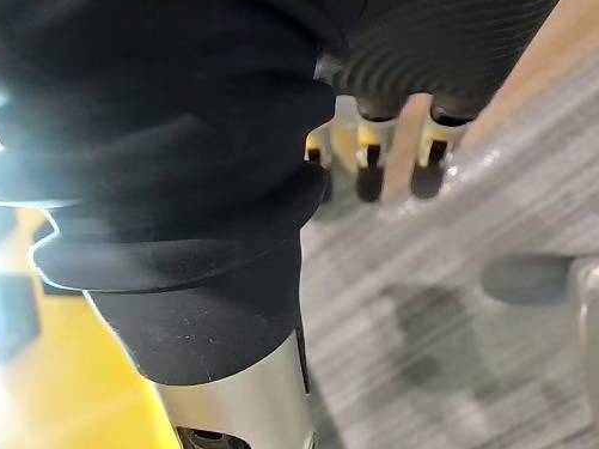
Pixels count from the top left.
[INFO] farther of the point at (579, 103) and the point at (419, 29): point at (579, 103)
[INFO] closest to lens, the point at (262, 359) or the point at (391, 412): point at (262, 359)
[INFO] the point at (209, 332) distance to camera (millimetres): 70
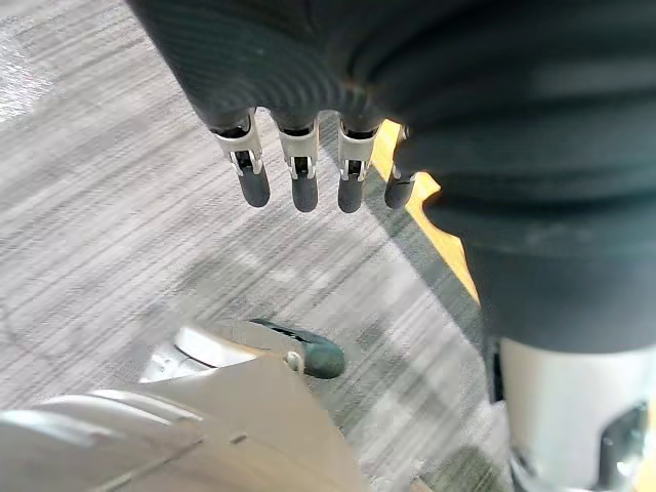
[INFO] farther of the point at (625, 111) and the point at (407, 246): point at (407, 246)
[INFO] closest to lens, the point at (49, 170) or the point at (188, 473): point at (188, 473)
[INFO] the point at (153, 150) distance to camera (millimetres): 499
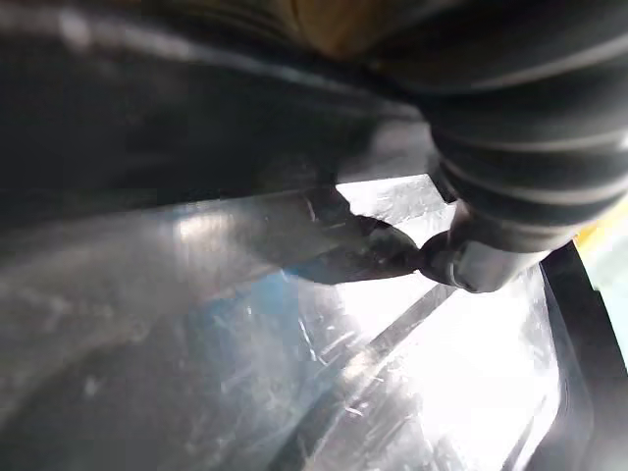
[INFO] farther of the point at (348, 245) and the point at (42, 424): point at (348, 245)
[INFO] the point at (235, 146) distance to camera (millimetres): 66
